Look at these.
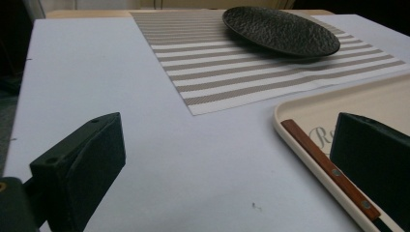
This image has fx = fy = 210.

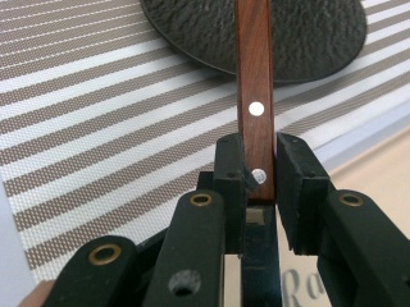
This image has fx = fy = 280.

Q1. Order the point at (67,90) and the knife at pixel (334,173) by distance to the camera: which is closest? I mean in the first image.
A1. Looking at the point at (67,90) and the knife at pixel (334,173), what sits nearer the lens is the knife at pixel (334,173).

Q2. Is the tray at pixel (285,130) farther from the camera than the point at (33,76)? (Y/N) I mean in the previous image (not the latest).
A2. N

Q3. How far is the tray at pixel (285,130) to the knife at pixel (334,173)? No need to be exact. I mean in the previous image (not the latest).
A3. Between the tray at pixel (285,130) and the knife at pixel (334,173), the distance is 0.05m.

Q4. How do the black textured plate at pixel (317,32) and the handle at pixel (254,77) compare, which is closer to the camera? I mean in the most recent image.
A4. Checking the black textured plate at pixel (317,32) against the handle at pixel (254,77), the one with less depth is the handle.

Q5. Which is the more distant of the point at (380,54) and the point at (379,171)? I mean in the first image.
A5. Seen from the camera, of the point at (380,54) and the point at (379,171) the further one is the point at (380,54).

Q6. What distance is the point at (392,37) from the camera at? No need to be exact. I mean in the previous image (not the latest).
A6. From where the picture was taken, the point at (392,37) is about 0.51m away.

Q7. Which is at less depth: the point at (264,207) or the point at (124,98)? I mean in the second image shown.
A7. The point at (264,207) and the point at (124,98) differ in depth, and the closer of them is the point at (264,207).

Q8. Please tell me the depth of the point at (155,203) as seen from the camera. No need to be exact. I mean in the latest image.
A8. Along the camera's viewing axis, the point at (155,203) is 0.18m out.

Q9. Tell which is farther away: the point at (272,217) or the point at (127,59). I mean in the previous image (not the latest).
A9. Of the point at (272,217) and the point at (127,59), the one sitting further away is the point at (127,59).

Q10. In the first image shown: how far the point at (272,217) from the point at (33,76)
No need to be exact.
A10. Going straight from the point at (272,217) to the point at (33,76) covers 0.27m.

